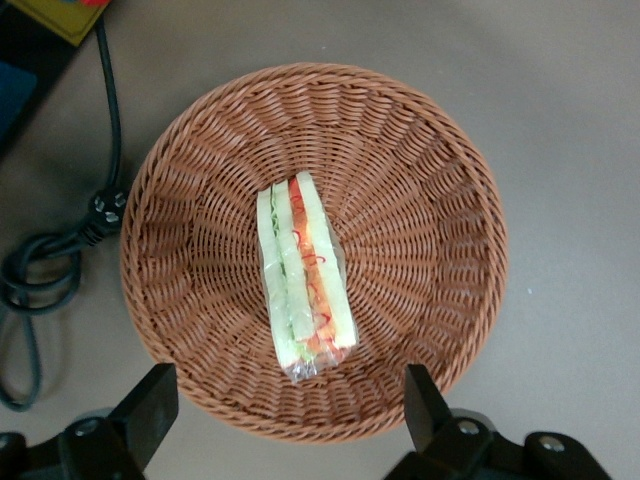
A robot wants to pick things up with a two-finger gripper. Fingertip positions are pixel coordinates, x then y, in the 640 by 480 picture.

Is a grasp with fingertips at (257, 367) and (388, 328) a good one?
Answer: Yes

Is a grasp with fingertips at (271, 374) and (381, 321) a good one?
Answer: Yes

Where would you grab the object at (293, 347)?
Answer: [[253, 324], [358, 274]]

